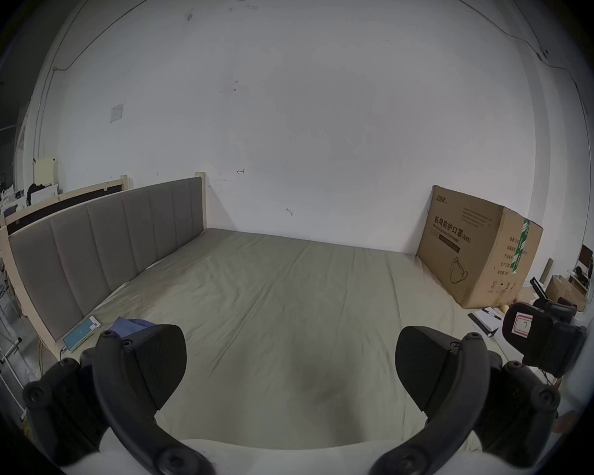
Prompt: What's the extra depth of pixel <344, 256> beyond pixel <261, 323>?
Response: 50.1 cm.

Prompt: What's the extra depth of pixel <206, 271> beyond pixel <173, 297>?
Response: 18.5 cm.

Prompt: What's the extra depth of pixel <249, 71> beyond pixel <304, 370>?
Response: 45.9 cm.

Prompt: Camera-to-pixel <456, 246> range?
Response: 76.7 cm.

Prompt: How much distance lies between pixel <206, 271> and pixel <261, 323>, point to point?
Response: 36.7 cm.

